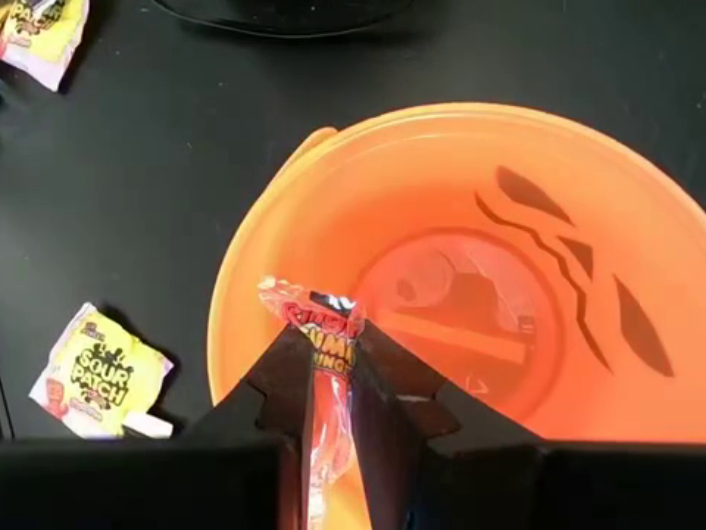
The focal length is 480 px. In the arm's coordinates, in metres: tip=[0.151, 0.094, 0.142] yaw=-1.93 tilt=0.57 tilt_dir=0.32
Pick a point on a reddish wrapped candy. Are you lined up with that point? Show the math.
Reddish wrapped candy: at (321, 327)
Where the gripper would land: (412, 318)
Error right in the picture: about 0.000 m
Error up in the picture: about 0.004 m
Picture right, in the arm's axes = (cos(yaw), sin(yaw)) = (cos(-1.93), sin(-1.93)) = (-0.352, -0.936)
Picture up, in the arm's axes = (-sin(yaw), cos(yaw)) = (0.936, -0.352)
Move = error right * picture right + error up * picture up = 0.000 * (-0.352, -0.936) + 0.004 * (0.936, -0.352) = (0.004, -0.001) m
Target = tip + move = (0.151, 0.094) + (0.004, -0.001) = (0.155, 0.093) m
Length of the move = sqrt(0.004^2 + (-0.001)^2) = 0.004 m
Lined up (within 0.02 m)? 0.004 < 0.02, so yes
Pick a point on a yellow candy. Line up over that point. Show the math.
Yellow candy: at (103, 373)
Where the gripper would land: (412, 318)
Error right in the picture: about -0.180 m
Error up in the picture: about -0.036 m
Picture right, in the arm's axes = (cos(yaw), sin(yaw)) = (cos(-1.93), sin(-1.93)) = (-0.352, -0.936)
Picture up, in the arm's axes = (-sin(yaw), cos(yaw)) = (0.936, -0.352)
Move = error right * picture right + error up * picture up = -0.180 * (-0.352, -0.936) + (-0.036) * (0.936, -0.352) = (0.030, 0.181) m
Target = tip + move = (0.151, 0.094) + (0.030, 0.181) = (0.181, 0.275) m
Length of the move = sqrt(0.030^2 + 0.181^2) = 0.183 m
Lined up before moving (within 0.02 m)? 0.183 >= 0.02, so no
